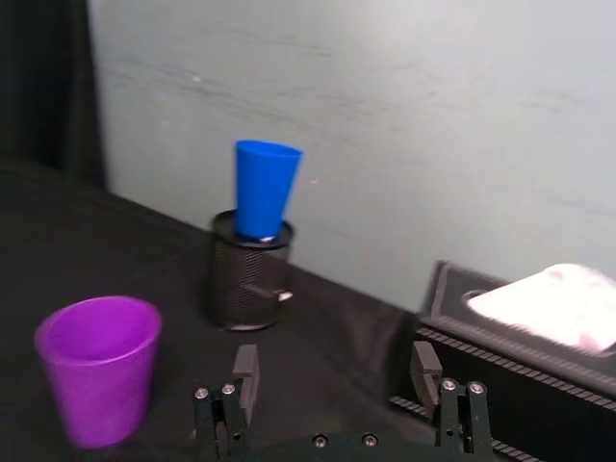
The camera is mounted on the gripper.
how far is the purple cup at (94, 346) from the blue cup at (266, 164) in real life
(Unit: millimeters) Return JSON.

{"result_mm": 186}

Grasp planning: width of the blue cup at (266, 164)? (Unit: millimeters) Return JSON.

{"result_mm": 47}

How long is it, the purple cup at (94, 346)? (Unit: millimeters) Return JSON.

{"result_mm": 93}

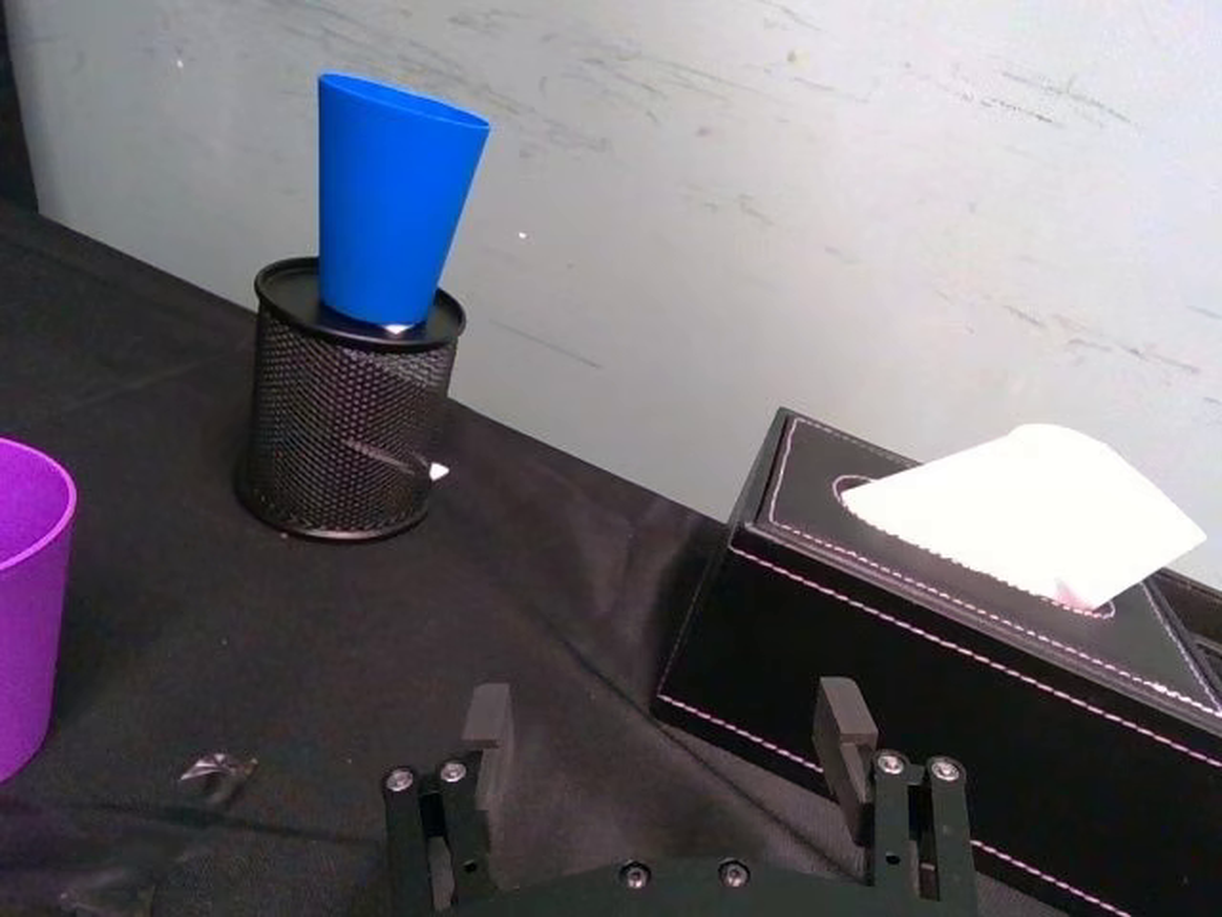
how far is the purple cup at (35, 488) from the blue cup at (401, 151) in real life
(Unit: millimeters) Return JSON.

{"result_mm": 152}

